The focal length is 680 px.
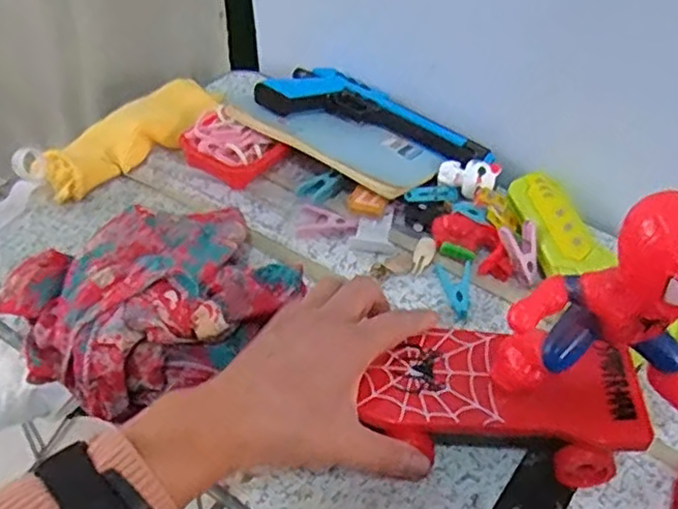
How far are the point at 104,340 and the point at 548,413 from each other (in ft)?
0.90

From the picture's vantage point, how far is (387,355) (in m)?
0.45

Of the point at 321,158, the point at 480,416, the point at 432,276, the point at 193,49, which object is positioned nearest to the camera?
the point at 480,416

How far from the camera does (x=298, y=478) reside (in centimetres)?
43.7

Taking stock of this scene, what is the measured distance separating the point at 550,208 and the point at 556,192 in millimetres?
23

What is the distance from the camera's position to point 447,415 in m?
0.42

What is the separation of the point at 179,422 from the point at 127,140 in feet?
1.20

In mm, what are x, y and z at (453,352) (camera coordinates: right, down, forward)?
(76, 65, 451)

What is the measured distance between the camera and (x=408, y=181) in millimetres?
627

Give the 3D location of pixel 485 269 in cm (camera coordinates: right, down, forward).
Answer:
(12.1, 1.2, 56.0)

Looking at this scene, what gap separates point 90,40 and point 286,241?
488 millimetres

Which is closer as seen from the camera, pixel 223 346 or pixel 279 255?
pixel 223 346

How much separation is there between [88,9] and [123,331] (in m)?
0.60

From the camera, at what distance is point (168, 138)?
658 millimetres

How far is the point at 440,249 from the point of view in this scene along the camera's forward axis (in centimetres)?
56.0

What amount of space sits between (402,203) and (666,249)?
30.4 centimetres

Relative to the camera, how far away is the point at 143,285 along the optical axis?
0.43m

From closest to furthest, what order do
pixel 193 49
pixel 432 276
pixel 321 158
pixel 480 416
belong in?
pixel 480 416, pixel 432 276, pixel 321 158, pixel 193 49

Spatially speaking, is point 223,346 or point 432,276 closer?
point 223,346

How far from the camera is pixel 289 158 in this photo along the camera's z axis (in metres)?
0.66

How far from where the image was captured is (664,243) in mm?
325

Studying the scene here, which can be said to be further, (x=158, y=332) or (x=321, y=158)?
(x=321, y=158)

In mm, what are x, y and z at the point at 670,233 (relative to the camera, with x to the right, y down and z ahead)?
(162, -10, 324)
